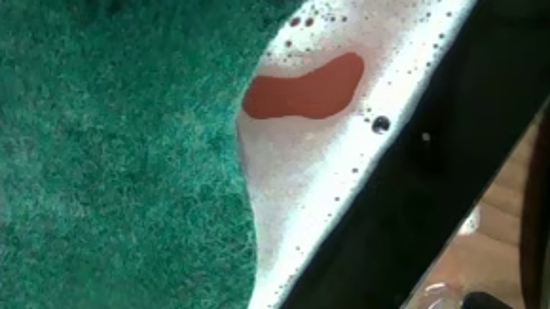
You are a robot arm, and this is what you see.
Could you check if the point at (423,290) is closer to the camera than 12 centimetres? No
Between the point at (342,55) and the point at (321,232), how far is it? Use a full sentence. A string stretched from the point at (321,232) to the point at (342,55) would measure 5.2 centimetres.
camera to the point at (306,181) longer than camera to the point at (209,44)? Yes
What's the depth of the point at (321,232) in this frame? Use a full sentence. From the viewpoint of this photo, the point at (321,232) is 18.1 centimetres away.
Based on this photo, what's the distance between the point at (306,181) and the point at (209,44)? Use a full sentence. A string stretched from the point at (306,181) to the point at (209,44) would measure 6.3 centimetres.
Calculate the distance from the point at (355,23) to the point at (423,290). Use a full sentence. The segment joining the point at (355,23) and the point at (423,290) has a length of 11.1 centimetres.
How far is the point at (355,23) from where the picture was taken? Use a full sentence. The range from the camera to the point at (355,23) is 15.5 centimetres.
For this image, determine the depth of the point at (342,55). Use a full sentence. The distance from the camera to the point at (342,55) is 15.8 centimetres.
